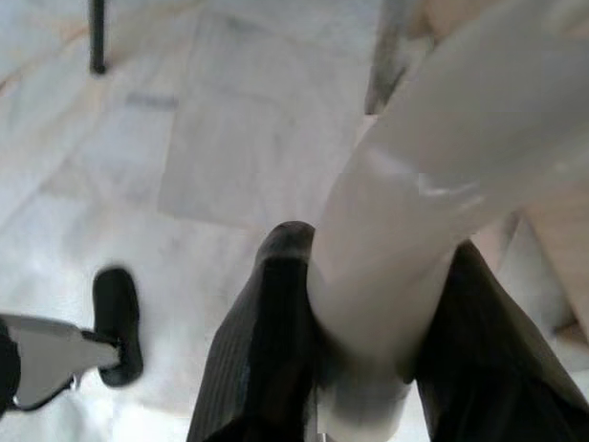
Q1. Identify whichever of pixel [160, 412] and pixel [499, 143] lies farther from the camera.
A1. Pixel [160, 412]

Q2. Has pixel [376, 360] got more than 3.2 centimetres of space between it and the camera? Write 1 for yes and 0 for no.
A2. 1

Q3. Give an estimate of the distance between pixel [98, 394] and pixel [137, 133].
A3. 45.6 centimetres

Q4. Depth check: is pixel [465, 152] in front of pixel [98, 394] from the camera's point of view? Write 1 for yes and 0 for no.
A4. 1

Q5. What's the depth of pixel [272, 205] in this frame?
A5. 68.1 centimetres

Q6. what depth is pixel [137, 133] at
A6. 68.5 centimetres

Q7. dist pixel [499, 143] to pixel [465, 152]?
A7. 0.6 centimetres

